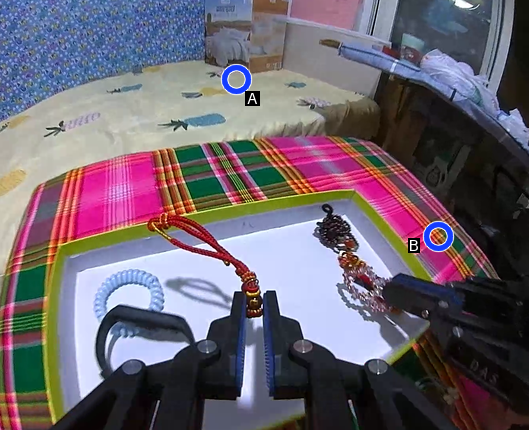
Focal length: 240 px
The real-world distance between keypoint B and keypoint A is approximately 108.1 cm.
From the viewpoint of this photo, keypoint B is 26.3 cm away.
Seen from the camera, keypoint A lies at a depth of 103.0 cm.
